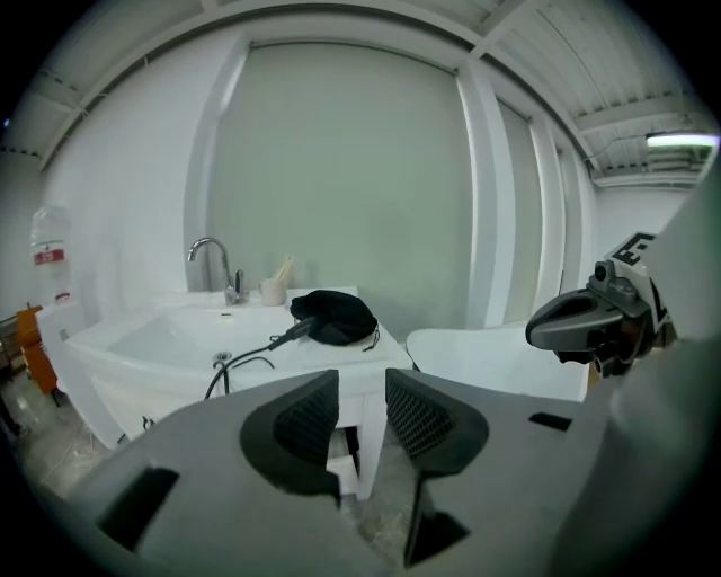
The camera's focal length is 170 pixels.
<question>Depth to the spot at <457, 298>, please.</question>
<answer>~101.8cm.</answer>
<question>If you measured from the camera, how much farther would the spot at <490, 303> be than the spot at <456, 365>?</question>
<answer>~26.9cm.</answer>
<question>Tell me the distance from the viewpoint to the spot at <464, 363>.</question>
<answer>~62.2cm.</answer>
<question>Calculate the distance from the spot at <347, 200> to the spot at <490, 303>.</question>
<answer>~99.7cm.</answer>
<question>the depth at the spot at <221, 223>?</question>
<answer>~64.3cm.</answer>
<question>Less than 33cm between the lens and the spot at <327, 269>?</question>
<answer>No.</answer>
